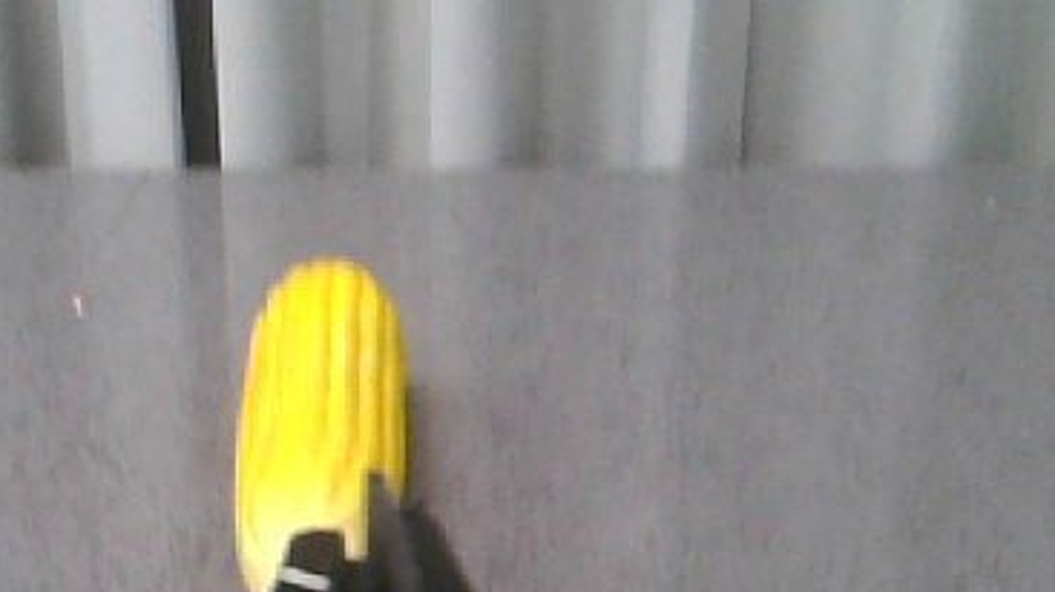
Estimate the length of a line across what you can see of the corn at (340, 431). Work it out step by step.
Physical span ≈ 4.9 cm
Edges: (237, 431), (409, 431)
Span in the image = 409 − 237 = 172 px
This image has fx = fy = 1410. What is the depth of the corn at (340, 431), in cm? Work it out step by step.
Depth = focal length × physical span ÷ span in the image = 1410 × 4.9 ÷ 172 = 40.2 cm
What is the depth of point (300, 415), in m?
0.379
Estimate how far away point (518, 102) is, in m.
0.749
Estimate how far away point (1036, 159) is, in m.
0.763
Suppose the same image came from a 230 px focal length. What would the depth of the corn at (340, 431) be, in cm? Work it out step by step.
Depth = focal length × physical span ÷ span in the image = 230 × 4.9 ÷ 172 = 6.6 cm
